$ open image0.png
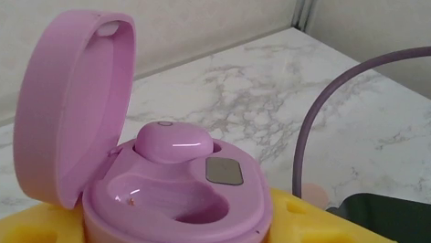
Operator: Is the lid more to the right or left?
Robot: Left
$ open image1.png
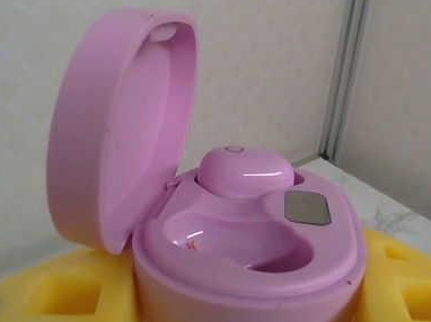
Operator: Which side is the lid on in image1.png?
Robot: Left
